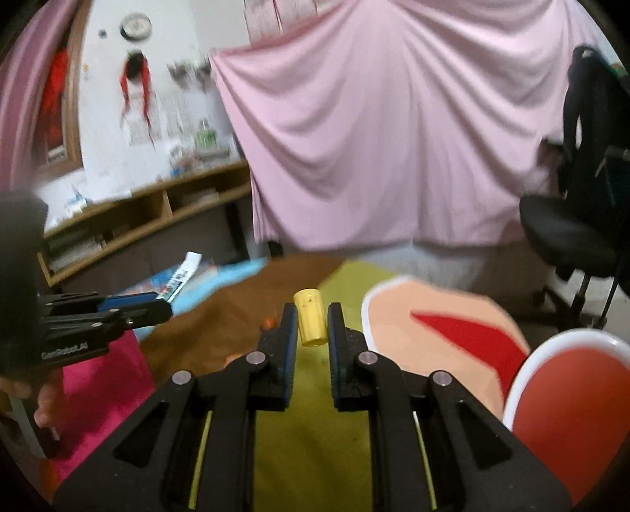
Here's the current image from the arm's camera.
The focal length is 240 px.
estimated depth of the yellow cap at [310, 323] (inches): 5
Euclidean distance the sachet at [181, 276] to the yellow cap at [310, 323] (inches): 15
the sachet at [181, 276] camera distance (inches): 16
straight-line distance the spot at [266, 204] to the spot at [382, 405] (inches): 44
